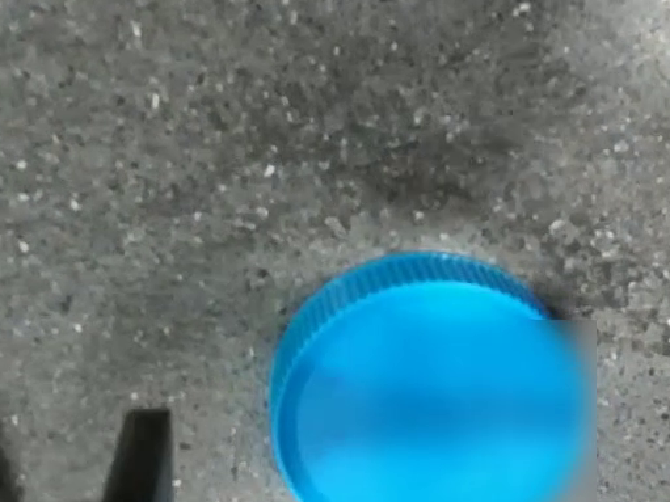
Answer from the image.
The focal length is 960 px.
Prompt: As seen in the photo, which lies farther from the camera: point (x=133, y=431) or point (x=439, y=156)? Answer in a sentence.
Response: Of point (x=133, y=431) and point (x=439, y=156), the more remote from the camera is point (x=439, y=156).

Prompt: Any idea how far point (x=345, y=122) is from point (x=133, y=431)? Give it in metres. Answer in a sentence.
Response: Measured in 3D, the distance from point (x=345, y=122) to point (x=133, y=431) is 0.097 m.

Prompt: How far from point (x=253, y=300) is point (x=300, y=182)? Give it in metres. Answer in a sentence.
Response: The distance separating point (x=300, y=182) and point (x=253, y=300) is roughly 0.030 m.

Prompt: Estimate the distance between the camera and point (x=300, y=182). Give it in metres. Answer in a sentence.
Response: Seen from the camera, point (x=300, y=182) lies at a depth of 0.217 m.

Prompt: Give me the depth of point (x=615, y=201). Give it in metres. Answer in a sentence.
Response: Point (x=615, y=201) appears at a camera distance of 0.225 m.

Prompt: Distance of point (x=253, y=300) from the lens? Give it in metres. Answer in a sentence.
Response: Relative to the camera, point (x=253, y=300) sits at a depth of 0.225 m.

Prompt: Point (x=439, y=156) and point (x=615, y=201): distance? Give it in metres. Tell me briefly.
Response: Straight-line distance, point (x=439, y=156) to point (x=615, y=201): 0.042 m.

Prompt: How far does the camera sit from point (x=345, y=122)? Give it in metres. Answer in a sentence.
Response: In this image, the depth of point (x=345, y=122) is roughly 0.214 m.

